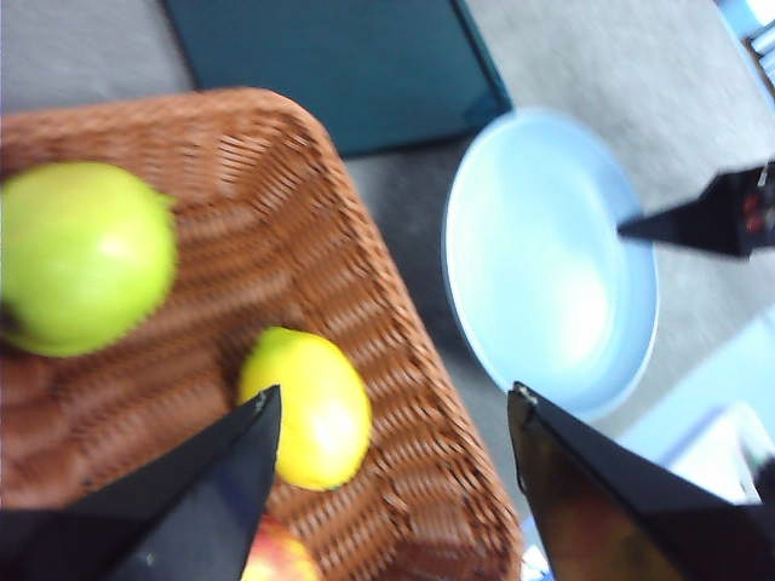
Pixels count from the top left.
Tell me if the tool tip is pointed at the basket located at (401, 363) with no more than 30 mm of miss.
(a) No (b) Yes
a
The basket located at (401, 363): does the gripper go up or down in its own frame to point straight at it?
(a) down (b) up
a
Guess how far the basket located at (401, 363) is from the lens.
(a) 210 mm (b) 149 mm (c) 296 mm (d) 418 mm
c
